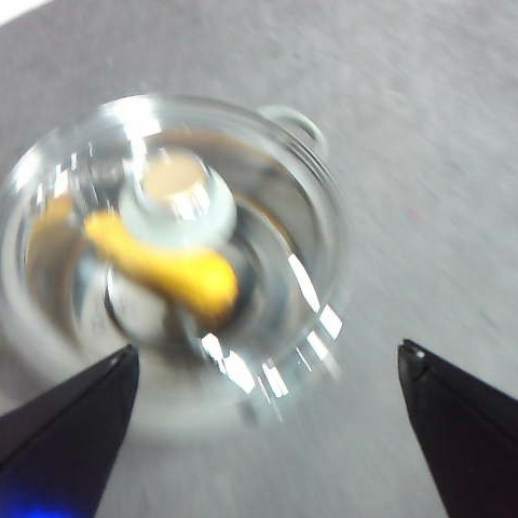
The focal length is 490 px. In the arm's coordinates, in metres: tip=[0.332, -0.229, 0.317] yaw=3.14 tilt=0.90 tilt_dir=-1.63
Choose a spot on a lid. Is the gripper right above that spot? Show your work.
Lid: pixel (284, 216)
Going straight down, the gripper lands at: (248, 488)
Error right in the picture ≈ 0.027 m
Error up in the picture ≈ 0.204 m
Picture right, in the arm's axes = (cos(yaw), sin(yaw)) = (cos(3.14), sin(3.14)) = (-1.000, 0.002)
Picture up, in the arm's axes = (-sin(yaw), cos(yaw)) = (-0.002, -1.000)
Move = error right × picture right + error up × picture up = 0.027 × (-1.000, 0.002) + 0.204 × (-0.002, -1.000) = (-0.027, -0.204) m
New position = tip + move = (0.332, -0.229) + (-0.027, -0.204) = (0.305, -0.433) m
Distance to move = √((-0.027)² + (-0.204)²) = 0.206 m
Lined up (within 0.02 m)? 0.206 ≥ 0.02, so no
